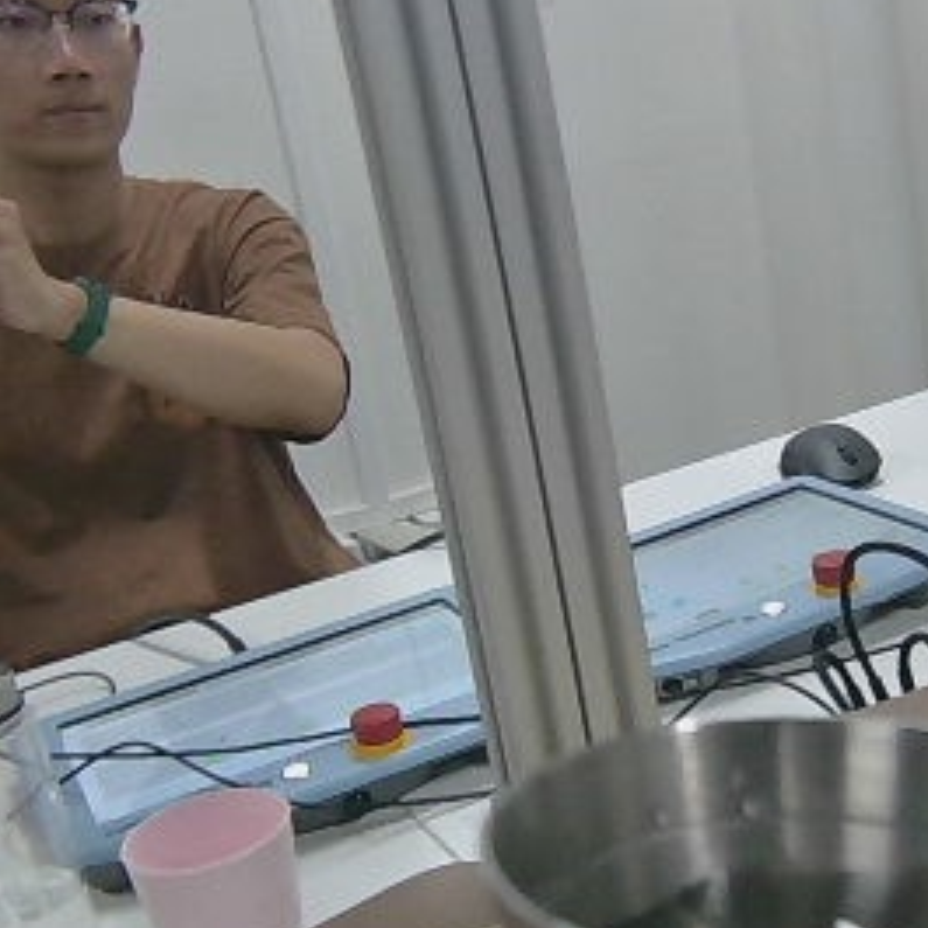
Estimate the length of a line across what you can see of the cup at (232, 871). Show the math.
True span ≈ 6.9 cm
Endpoints: (144, 909), (292, 846)
Span in the image = √((292 - 144)² + (909 - 846)²) = 161 px
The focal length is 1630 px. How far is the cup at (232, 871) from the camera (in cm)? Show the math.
Distance from the camera = focal length · true span / span in the image = 1630 · 6.9 / 161 = 69.9 cm
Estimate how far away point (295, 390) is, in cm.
142.9
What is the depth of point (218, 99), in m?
2.415
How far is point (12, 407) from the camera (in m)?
1.465
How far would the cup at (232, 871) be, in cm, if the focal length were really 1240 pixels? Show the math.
Distance from the camera = focal length · true span / span in the image = 1240 · 6.9 / 161 = 53.1 cm
